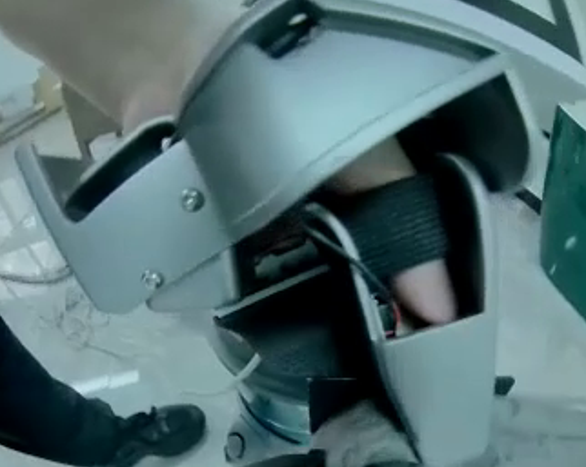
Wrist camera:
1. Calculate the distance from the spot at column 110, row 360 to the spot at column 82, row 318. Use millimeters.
213
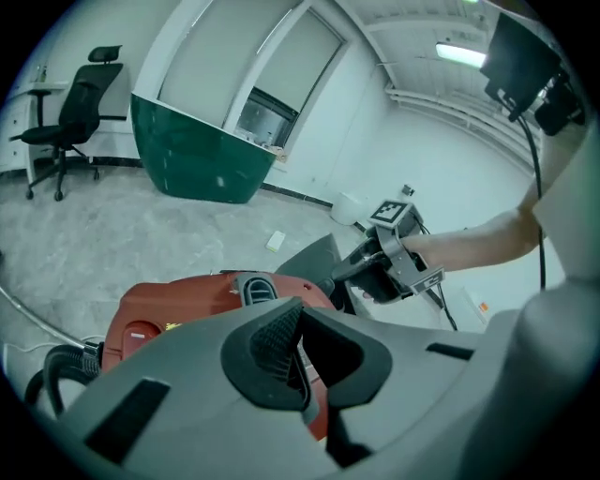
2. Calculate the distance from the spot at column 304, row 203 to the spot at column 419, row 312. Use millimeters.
2068
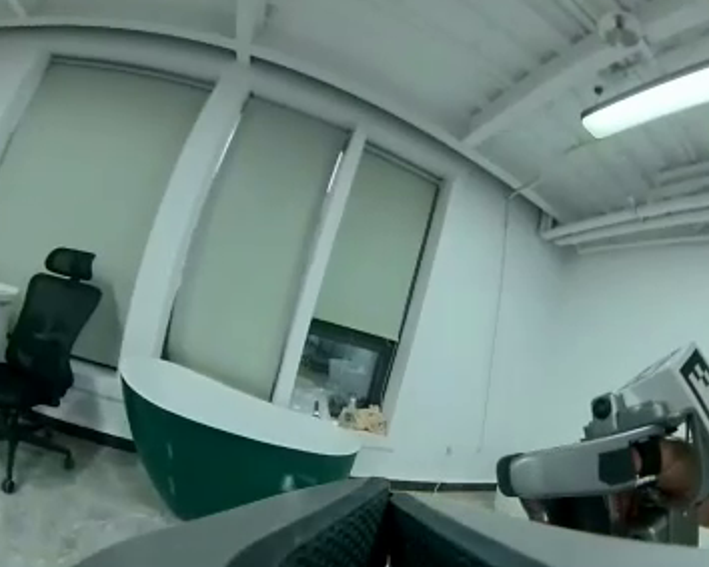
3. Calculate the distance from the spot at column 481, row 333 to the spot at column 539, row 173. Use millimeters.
1498
